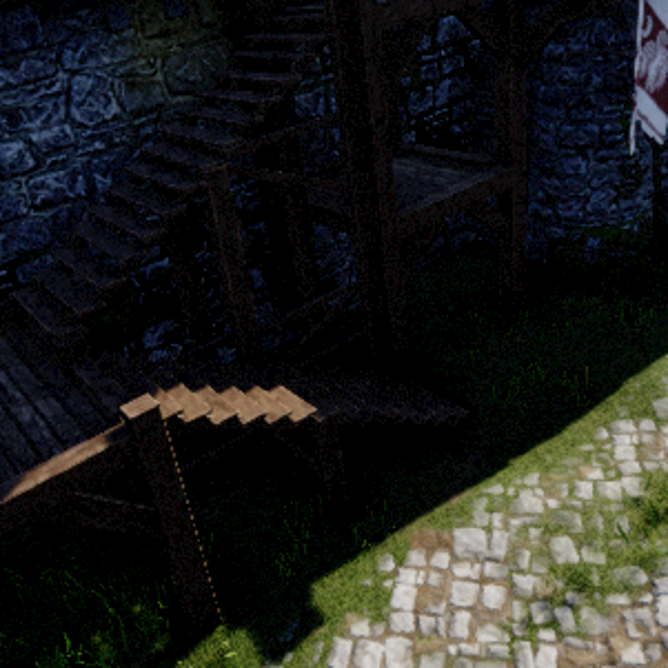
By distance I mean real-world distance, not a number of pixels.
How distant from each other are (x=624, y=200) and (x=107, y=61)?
989 cm

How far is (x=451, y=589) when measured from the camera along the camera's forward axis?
8565mm

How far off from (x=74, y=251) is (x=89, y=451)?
3.76 metres

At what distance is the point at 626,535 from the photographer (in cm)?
894

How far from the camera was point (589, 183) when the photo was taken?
45.6 ft

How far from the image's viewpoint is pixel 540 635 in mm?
7960

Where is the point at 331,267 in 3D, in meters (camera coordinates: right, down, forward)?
(-0.10, -1.46, 15.14)

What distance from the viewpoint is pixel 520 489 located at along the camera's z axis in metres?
9.86

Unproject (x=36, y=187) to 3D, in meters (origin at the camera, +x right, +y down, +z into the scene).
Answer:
(-4.65, -2.30, 10.62)

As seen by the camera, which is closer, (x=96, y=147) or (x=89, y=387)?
(x=89, y=387)

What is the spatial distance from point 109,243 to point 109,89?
3.40 meters

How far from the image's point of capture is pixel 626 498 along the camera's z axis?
9.48 meters

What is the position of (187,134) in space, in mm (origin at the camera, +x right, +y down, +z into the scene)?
(-2015, -2738, 9403)

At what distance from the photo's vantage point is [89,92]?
1066cm

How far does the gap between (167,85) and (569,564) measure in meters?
9.18

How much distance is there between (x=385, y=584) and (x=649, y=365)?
234 inches

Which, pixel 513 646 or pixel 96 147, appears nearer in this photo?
pixel 513 646

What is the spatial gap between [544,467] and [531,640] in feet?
9.32

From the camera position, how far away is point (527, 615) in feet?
26.8

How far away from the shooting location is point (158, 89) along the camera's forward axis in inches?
447
